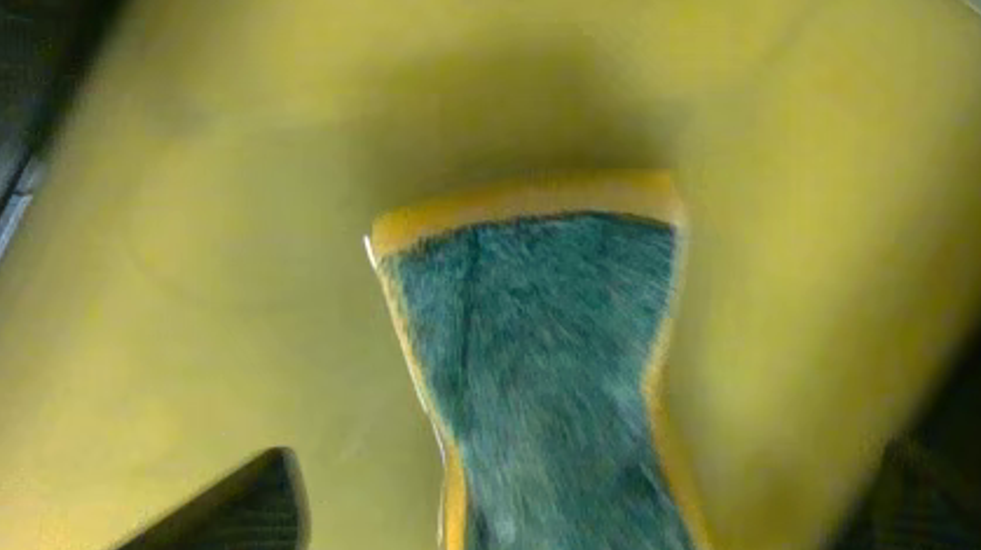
Only counting the approach direction, the sponge at (525, 270) is forward of the fingertip plane by 37 mm.
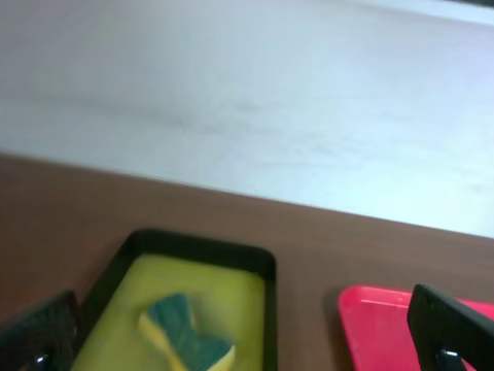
Only counting the approach direction, the sponge at (199, 351) is forward of the fingertip plane by 127 mm.
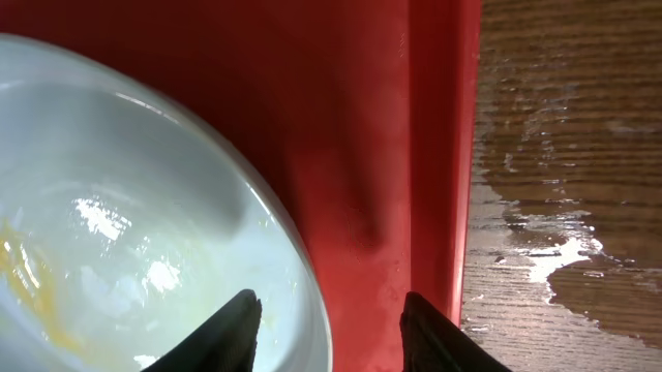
Only counting the approach direction, the white plate at (146, 223) is forward of the fingertip plane by 31 mm.
